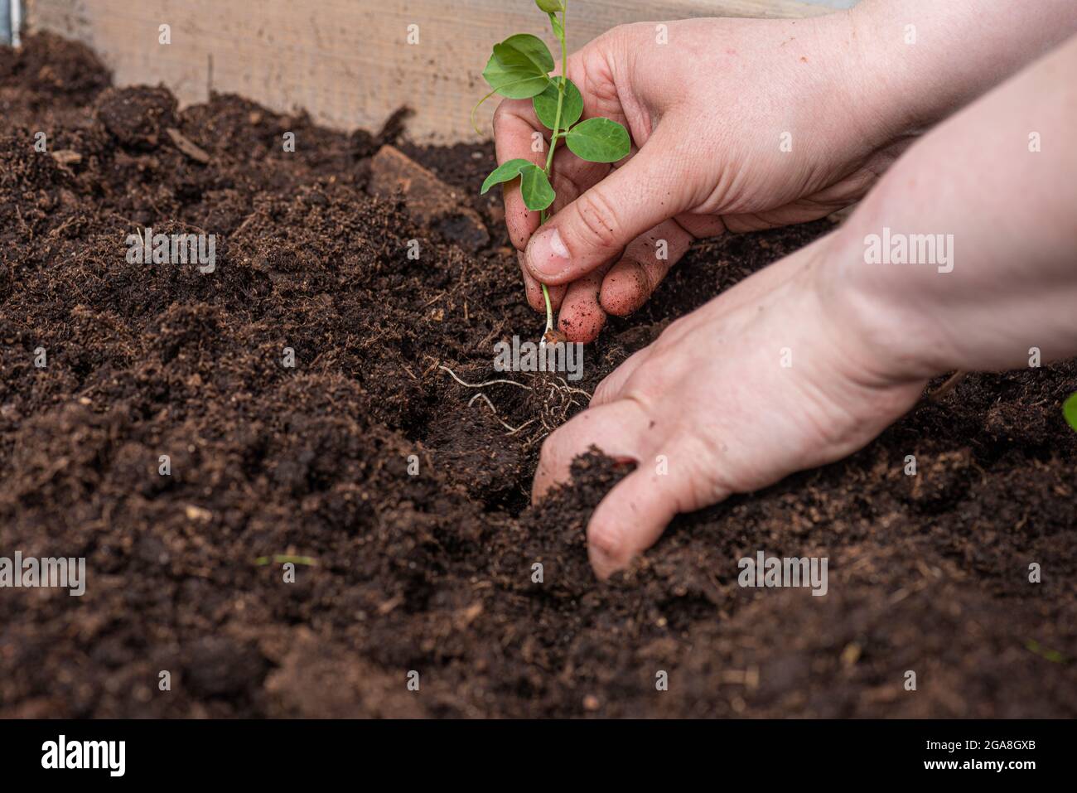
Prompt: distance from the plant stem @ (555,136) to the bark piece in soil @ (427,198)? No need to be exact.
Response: It's about 9 cm.

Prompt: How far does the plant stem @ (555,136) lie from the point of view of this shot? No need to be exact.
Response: About 44 cm from the camera.

